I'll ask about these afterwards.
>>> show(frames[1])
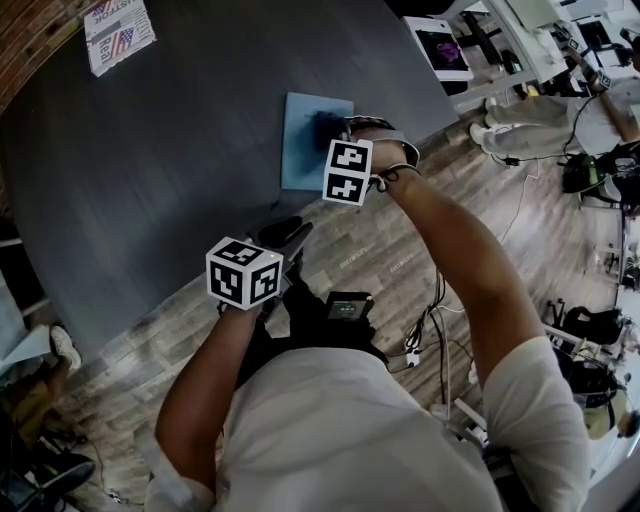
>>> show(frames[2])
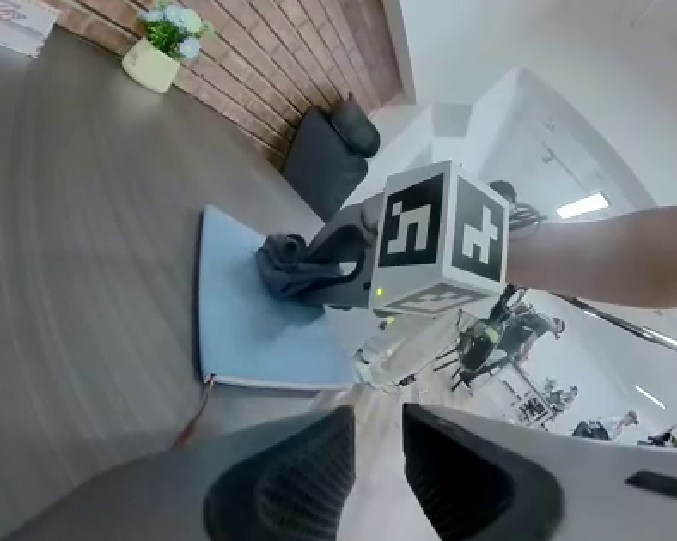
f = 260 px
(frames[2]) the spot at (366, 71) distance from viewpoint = 0.984 metres.
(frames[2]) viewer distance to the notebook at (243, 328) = 0.193 metres.
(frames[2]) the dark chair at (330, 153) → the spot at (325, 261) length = 0.927 metres.
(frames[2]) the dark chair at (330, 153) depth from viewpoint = 1.064 metres.
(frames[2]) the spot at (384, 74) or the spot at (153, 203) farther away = The spot at (384, 74).
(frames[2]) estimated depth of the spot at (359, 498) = 0.944 metres.
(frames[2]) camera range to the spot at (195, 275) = 0.209 metres.
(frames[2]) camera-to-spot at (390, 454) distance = 1.327 metres.
